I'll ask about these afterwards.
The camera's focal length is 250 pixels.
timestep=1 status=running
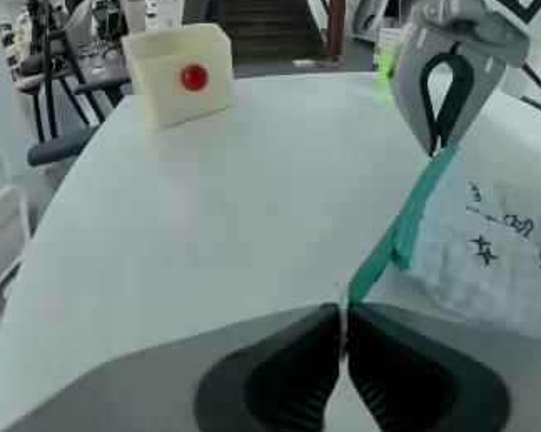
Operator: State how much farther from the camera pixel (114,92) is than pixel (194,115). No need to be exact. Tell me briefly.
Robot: It's 60 cm farther away.
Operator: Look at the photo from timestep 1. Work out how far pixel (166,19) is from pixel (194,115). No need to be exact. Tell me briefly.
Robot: Around 294 cm.
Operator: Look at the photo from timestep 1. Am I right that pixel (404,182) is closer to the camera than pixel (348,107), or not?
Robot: yes
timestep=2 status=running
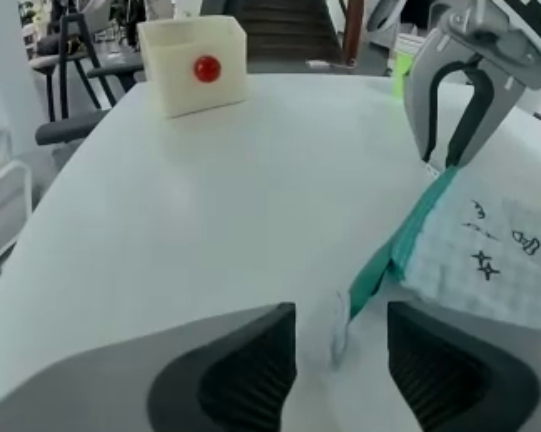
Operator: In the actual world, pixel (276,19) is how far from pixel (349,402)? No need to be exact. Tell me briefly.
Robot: roughly 370 cm
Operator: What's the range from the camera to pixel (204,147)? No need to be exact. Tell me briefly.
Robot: I'd say 24 cm.
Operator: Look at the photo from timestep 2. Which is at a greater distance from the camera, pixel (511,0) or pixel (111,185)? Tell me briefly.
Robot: Looks like pixel (111,185).
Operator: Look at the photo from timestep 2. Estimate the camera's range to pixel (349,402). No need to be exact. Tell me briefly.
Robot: I'd say 9 cm.
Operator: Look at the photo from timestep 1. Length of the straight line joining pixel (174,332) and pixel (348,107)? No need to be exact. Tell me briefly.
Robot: It's about 32 cm.
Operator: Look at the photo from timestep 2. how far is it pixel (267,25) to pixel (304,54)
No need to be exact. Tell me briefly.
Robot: 66 cm or so.
